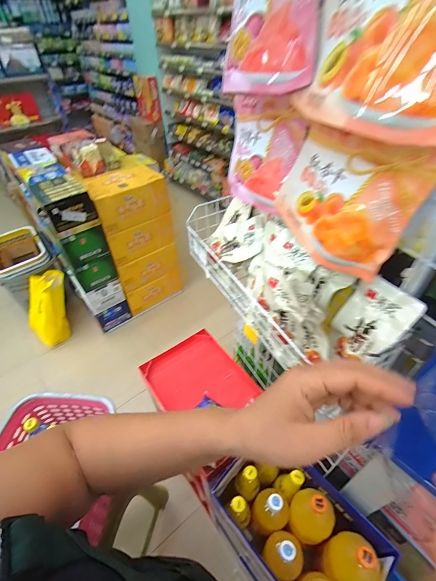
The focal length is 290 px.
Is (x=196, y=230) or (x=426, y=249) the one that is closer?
(x=426, y=249)

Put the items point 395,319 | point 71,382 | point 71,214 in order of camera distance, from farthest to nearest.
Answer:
point 71,382 > point 71,214 > point 395,319

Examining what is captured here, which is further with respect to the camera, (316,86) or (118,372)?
(118,372)

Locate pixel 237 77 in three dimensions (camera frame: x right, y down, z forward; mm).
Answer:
(23, -243, 330)

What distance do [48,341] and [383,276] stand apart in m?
1.939

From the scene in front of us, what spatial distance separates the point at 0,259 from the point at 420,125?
237.4 centimetres

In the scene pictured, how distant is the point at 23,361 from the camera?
1.738 meters

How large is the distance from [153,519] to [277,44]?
4.532ft

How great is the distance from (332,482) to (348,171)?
26.52 inches

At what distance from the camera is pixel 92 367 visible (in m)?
1.801

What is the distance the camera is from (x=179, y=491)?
119.9 centimetres

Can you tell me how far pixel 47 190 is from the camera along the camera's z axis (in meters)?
1.339

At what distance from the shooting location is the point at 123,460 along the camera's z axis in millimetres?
284

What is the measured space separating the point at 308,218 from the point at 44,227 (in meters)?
1.906

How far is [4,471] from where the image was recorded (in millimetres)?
233

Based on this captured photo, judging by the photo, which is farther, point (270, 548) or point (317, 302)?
point (270, 548)

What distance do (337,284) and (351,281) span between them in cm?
1.6

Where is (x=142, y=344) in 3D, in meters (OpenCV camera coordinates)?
(-0.484, 0.346, 1.864)

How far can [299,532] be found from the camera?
599 mm

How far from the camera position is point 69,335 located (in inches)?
71.41

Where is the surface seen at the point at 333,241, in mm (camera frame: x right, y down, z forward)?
(126, -54, 318)

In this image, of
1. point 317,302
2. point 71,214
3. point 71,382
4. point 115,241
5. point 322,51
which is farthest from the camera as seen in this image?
point 71,382

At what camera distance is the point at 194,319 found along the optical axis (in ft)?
6.371
